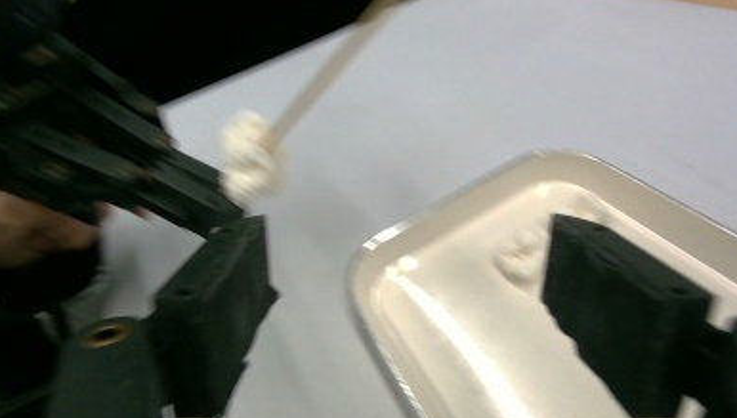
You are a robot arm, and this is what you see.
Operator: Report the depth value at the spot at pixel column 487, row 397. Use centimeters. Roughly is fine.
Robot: 16 centimeters
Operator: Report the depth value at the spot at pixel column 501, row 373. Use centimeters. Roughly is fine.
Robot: 17 centimeters
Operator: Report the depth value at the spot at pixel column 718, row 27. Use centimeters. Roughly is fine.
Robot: 31 centimeters
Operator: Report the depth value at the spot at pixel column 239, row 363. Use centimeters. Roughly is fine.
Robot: 8 centimeters
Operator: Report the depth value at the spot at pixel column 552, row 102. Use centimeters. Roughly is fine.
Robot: 29 centimeters
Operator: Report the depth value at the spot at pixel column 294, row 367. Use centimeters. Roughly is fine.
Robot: 19 centimeters
